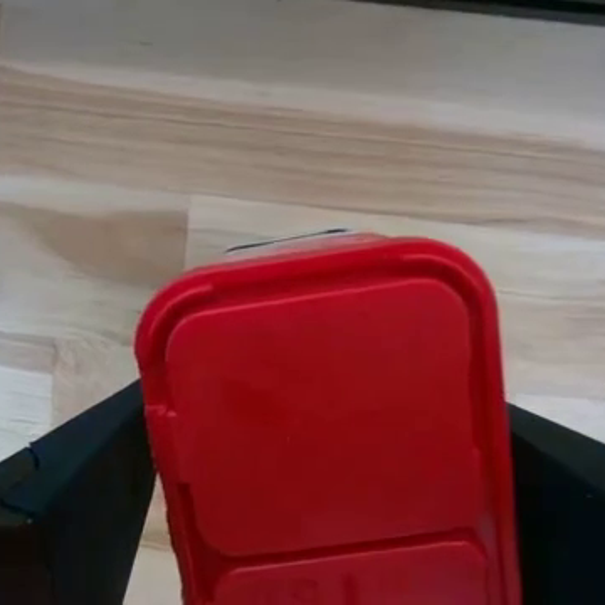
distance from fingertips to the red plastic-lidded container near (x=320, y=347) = 4 cm.
